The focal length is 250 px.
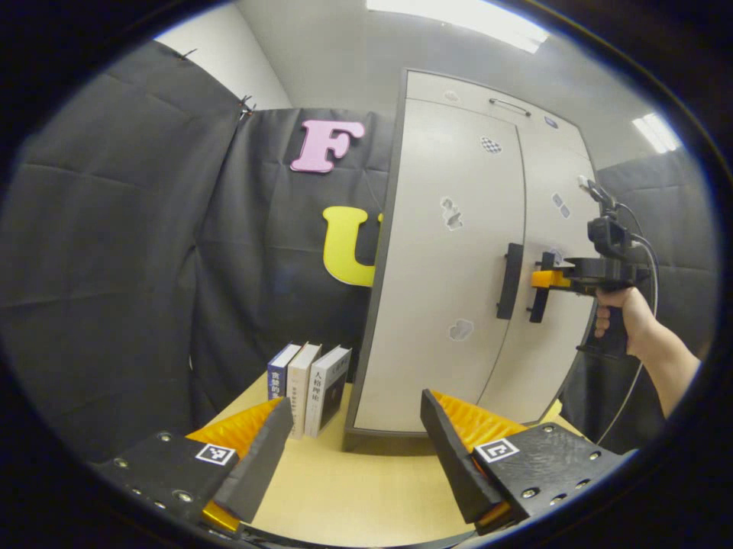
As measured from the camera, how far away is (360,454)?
52.2cm

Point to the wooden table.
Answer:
[355,496]

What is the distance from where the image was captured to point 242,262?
980mm

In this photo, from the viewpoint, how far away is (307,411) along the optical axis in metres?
0.567

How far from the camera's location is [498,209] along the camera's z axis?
445 mm

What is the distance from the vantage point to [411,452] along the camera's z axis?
54.1 cm

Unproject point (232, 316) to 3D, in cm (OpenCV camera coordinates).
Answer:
(-61.3, 21.7, 98.6)

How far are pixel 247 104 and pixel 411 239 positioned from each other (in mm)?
1556

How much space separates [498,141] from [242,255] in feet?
3.464

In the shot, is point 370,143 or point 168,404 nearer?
point 168,404

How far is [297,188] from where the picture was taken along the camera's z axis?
1018mm

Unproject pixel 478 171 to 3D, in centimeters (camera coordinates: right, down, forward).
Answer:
(24.1, -24.8, 44.0)

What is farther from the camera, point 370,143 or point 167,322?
point 370,143

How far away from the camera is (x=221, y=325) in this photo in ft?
3.189

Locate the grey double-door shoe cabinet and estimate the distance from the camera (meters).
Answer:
(438, 305), 0.462 meters

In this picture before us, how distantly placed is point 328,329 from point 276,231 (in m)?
0.539

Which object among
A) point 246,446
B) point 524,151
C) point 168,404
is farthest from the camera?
point 168,404

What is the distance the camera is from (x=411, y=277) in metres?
0.459

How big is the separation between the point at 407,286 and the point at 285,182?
2.871 feet
